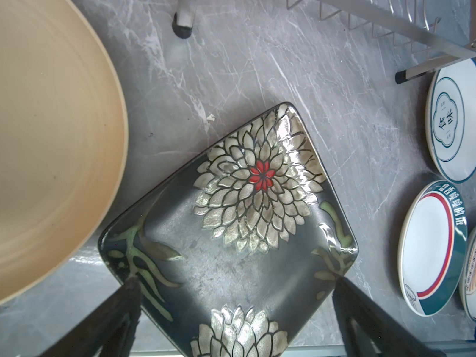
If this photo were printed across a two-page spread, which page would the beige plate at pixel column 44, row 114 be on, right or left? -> left
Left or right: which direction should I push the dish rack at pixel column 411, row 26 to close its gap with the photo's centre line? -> left
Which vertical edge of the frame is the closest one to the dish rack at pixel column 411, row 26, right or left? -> right
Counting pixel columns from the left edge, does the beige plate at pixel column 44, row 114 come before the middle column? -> yes
